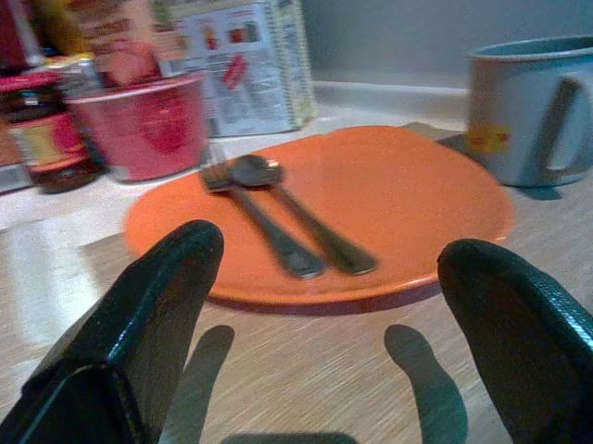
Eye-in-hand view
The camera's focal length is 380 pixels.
Behind pixel column 421, row 282, at a greater camera distance, sits pixel column 389, row 140, by 15.7cm.
Behind pixel column 159, row 297, at a greater camera distance, sits the cutlery at column 334, row 244, by 11.9cm.
Behind pixel column 310, row 427, at a greater camera distance, sits pixel column 577, row 221, by 7.8cm.
The range from the camera to pixel column 130, row 288 is 6.9cm.
Straight-line distance, the cutlery at column 334, row 244 to pixel column 389, row 140: 14.9cm.
The distance between the lens and pixel column 162, row 398 is 7.3cm.
